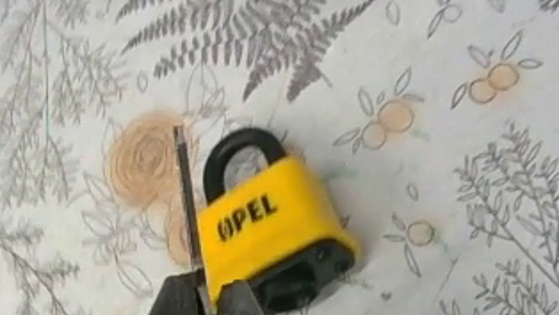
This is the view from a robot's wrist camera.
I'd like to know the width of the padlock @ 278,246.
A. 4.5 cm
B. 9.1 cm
A

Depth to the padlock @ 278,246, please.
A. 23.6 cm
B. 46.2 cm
A

